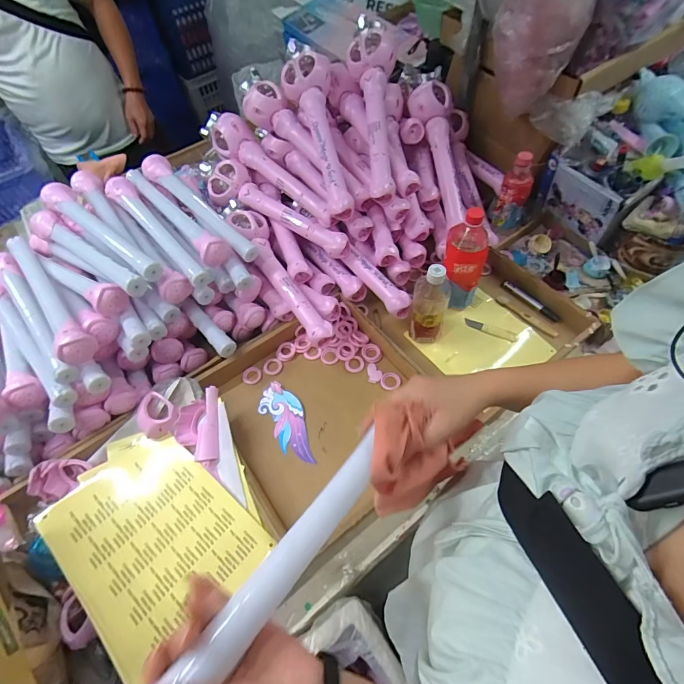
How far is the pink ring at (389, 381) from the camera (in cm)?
72.7
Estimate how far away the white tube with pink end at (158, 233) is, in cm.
69.0
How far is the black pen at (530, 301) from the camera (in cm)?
79.5
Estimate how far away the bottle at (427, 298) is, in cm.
70.2
